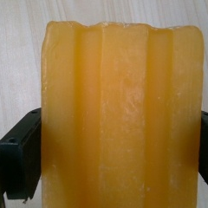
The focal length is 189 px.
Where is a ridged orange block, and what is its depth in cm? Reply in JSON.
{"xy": [122, 108], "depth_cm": 7.6}
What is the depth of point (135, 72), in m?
0.076
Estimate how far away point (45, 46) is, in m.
0.077
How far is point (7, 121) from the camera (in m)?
0.187
